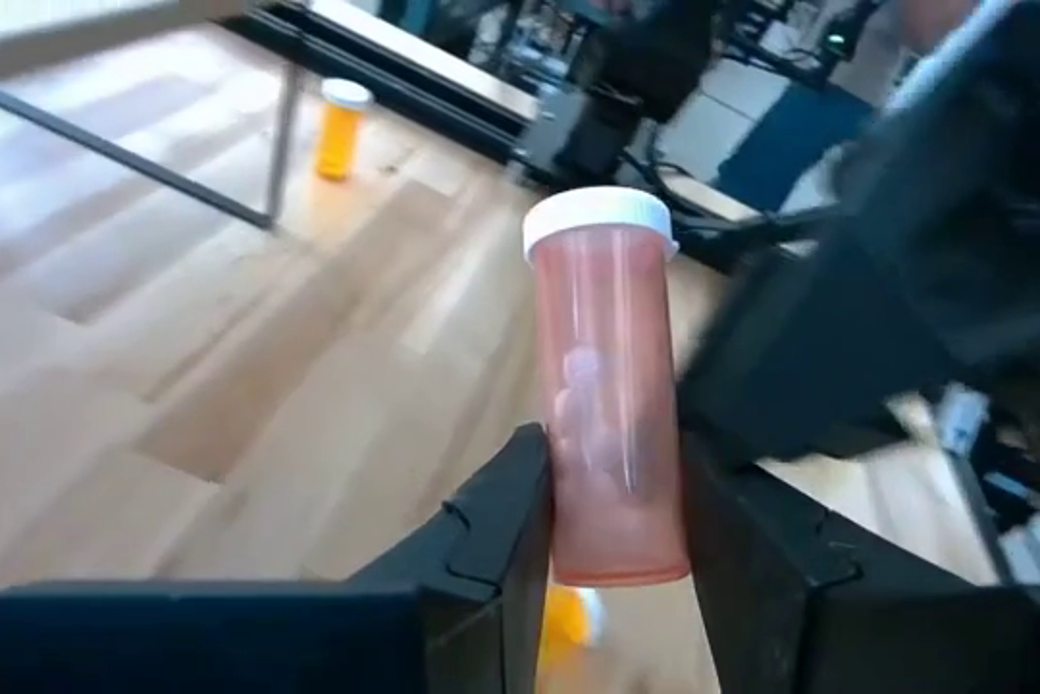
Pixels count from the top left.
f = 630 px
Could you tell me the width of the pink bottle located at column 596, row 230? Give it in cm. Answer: 2.2
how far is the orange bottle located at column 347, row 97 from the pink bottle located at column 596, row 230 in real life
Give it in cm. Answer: 35.9
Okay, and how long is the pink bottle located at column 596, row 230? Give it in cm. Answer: 6.5
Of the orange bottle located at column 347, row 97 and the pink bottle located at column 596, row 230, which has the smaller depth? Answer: pink bottle
